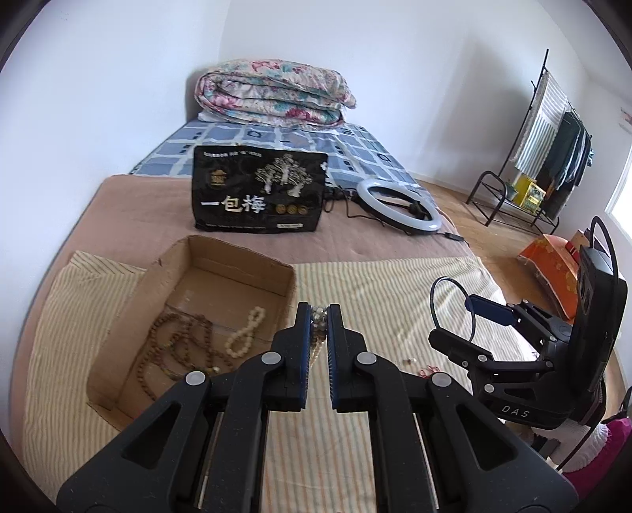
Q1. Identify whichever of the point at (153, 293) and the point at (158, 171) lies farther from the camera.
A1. the point at (158, 171)

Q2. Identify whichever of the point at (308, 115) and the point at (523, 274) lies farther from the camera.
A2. the point at (523, 274)

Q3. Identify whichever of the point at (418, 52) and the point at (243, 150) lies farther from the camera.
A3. the point at (418, 52)

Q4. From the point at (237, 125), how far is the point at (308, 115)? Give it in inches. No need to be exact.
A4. 13 in

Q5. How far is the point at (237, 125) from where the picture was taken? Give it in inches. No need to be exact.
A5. 37 in

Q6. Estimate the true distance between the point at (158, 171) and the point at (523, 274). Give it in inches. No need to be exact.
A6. 79 in

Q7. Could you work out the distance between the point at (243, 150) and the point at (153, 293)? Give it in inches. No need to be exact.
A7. 10 in

